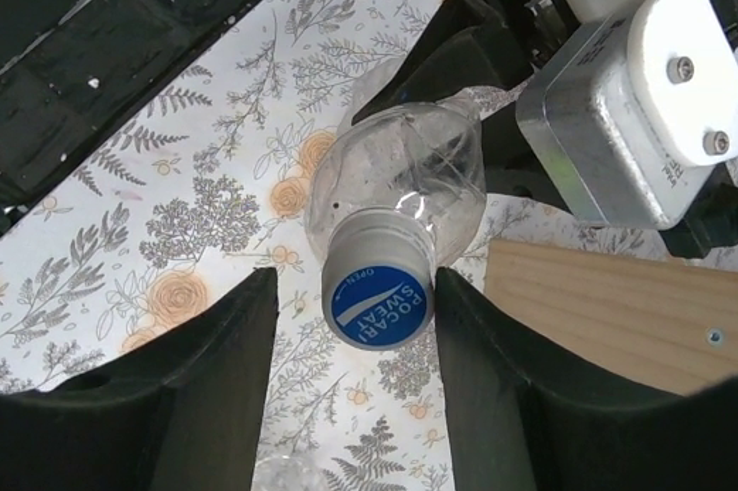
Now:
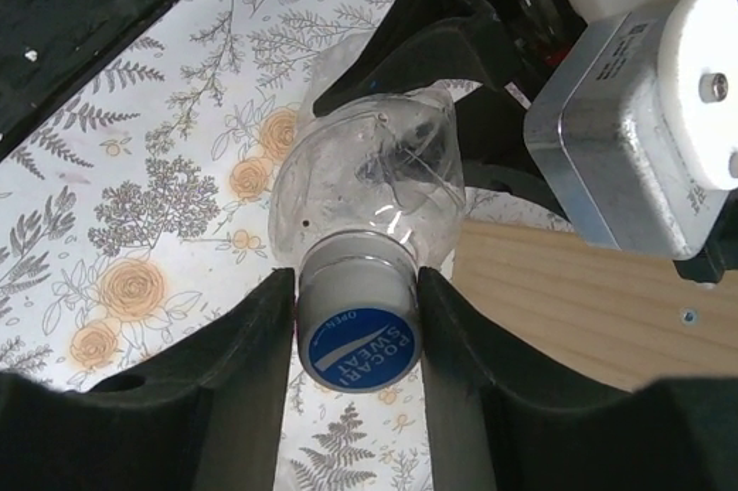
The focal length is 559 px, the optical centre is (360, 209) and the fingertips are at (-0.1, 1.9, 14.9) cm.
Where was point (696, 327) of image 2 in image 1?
[723, 348]
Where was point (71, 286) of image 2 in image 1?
[123, 295]
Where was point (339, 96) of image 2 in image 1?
[373, 108]
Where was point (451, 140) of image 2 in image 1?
[475, 147]
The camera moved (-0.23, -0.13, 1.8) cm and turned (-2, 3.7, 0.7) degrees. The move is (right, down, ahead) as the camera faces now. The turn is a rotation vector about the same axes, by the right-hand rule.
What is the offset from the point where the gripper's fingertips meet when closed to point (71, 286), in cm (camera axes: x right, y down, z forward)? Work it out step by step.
Match in image 1: (123, 295)
Lens distortion: small, but the point shifts too little to triangulate reliably
Estimated depth ≈ 34.4 cm
Right of the camera ≈ -18.0 cm
Down from the camera ≈ 4.8 cm
From the fingertips = (right, down, depth) - fingertips = (-18.0, 4.8, 34.4) - (-0.1, 1.9, 14.9) = (-17.9, 2.9, 19.5) cm
Between the fingers? no
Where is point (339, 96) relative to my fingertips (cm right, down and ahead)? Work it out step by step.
Match in image 1: (373, 108)
Lens distortion: small
With the camera's turn undone = (373, 108) rotated by (2, -3.7, -0.7) degrees = (335, 88)
Shift in y = 88 - 96 = -8 px, too small to triangulate
Estimated depth ≈ 22.5 cm
Right of the camera = (x - centre x) × depth / focal length = (339 - 360) × 22.5 / 559 = -0.8 cm
Down from the camera = (y - centre y) × depth / focal length = (96 - 209) × 22.5 / 559 = -4.5 cm
From the fingertips = (right, down, depth) - fingertips = (-0.8, -4.5, 22.5) - (-0.1, 1.9, 14.9) = (-0.7, -6.4, 7.6) cm
Between the fingers? no
